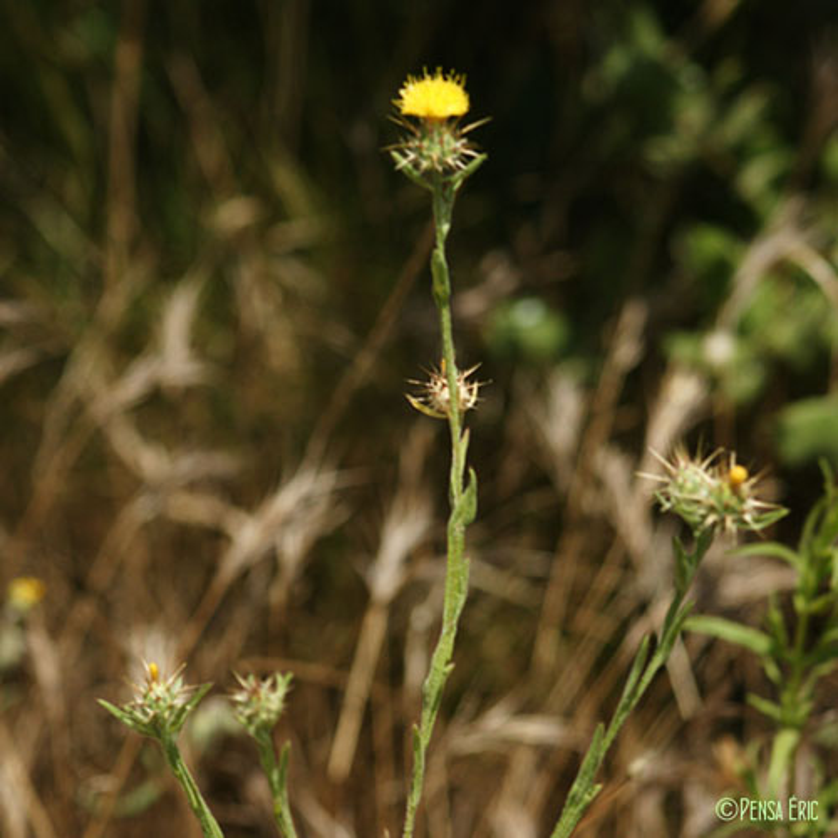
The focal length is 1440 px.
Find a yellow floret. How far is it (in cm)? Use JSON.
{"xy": [433, 96], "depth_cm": 26.1}
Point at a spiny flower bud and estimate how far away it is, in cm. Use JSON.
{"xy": [713, 493], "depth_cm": 27.0}
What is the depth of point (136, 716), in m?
0.261
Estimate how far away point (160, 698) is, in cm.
26.4
